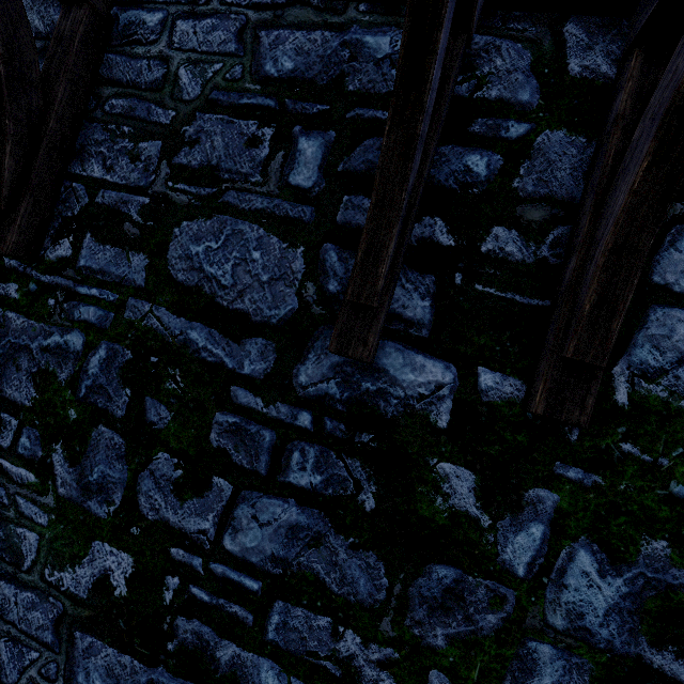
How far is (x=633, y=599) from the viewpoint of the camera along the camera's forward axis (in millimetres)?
1374

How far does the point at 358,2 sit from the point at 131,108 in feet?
4.81

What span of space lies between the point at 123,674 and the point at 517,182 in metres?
3.19

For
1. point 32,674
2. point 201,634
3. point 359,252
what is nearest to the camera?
point 359,252

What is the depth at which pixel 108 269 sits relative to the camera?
204 centimetres

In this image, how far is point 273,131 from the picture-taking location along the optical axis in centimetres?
190

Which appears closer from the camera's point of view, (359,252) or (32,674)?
(359,252)

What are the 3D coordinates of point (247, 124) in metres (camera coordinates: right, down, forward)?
(-0.53, -1.23, 1.93)

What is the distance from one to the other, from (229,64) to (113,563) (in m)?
2.89

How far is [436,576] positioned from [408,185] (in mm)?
1697

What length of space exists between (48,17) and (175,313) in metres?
2.34

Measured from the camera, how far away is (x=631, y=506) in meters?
1.40

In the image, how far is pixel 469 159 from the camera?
166 cm

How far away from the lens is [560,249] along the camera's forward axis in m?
1.54

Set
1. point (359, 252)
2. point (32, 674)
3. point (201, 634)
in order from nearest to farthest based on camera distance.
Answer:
1. point (359, 252)
2. point (201, 634)
3. point (32, 674)

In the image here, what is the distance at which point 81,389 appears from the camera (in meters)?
2.01

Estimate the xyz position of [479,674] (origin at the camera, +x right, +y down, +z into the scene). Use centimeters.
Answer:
(59, 142, 146)

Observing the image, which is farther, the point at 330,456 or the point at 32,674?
the point at 32,674

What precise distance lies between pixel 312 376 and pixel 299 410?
184 millimetres

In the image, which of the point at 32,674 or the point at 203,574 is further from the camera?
the point at 32,674

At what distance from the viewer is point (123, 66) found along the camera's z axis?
215cm

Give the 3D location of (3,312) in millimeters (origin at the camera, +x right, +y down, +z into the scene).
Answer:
(-2158, -187, 2182)

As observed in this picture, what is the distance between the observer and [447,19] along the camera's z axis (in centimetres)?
119
